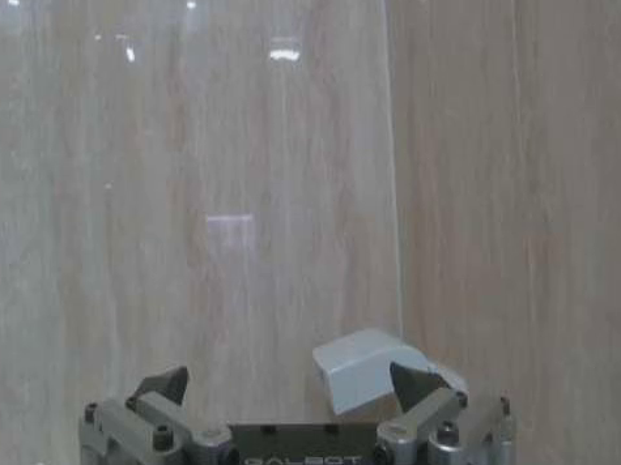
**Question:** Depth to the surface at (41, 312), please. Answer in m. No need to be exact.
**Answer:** 0.46

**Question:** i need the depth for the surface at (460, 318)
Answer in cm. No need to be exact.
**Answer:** 49

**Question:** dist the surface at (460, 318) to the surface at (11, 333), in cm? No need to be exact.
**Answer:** 51

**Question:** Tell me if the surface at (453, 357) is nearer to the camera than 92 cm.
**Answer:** Yes.

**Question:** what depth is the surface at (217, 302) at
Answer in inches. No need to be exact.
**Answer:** 19

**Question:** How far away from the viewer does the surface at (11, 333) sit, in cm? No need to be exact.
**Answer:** 45

